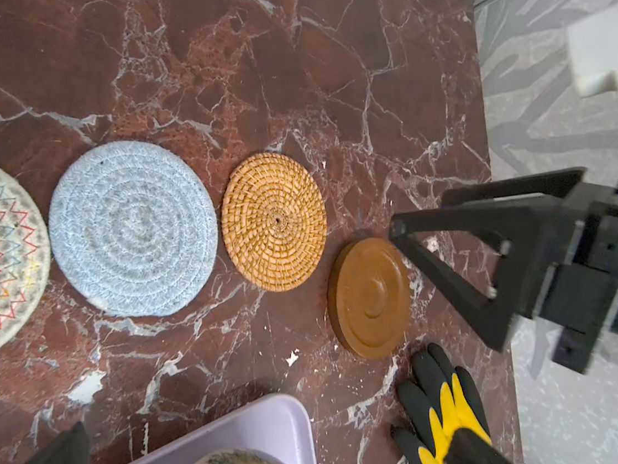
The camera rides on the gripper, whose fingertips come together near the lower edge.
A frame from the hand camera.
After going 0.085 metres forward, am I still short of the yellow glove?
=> Yep.
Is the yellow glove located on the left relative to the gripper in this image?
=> Nope.
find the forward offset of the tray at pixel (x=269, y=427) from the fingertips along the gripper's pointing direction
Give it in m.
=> 0.137
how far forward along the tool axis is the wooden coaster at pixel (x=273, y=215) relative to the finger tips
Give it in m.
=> 0.219
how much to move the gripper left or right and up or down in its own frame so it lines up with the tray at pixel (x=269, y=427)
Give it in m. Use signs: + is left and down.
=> [-0.005, 0.165]
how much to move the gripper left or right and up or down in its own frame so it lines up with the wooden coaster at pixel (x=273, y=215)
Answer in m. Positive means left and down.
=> [-0.009, 0.034]
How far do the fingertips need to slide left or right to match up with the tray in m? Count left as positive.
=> -0.005
